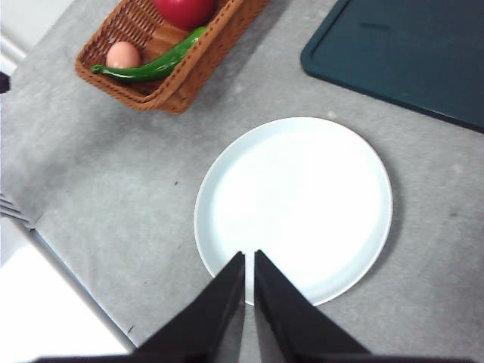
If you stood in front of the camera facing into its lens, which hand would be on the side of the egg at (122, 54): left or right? right
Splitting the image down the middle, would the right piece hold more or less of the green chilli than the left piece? less
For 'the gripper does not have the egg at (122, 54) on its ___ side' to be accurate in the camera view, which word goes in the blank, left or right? right
